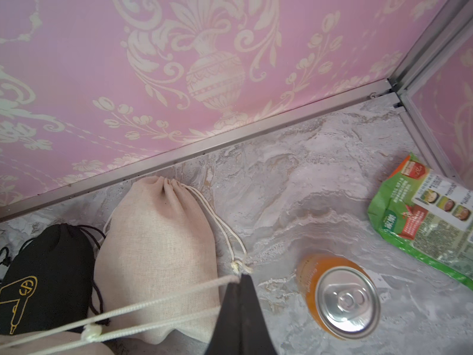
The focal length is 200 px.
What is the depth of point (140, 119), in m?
0.299
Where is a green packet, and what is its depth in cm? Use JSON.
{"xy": [444, 222], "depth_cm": 25.8}
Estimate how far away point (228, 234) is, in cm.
32.1
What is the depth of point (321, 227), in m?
0.302
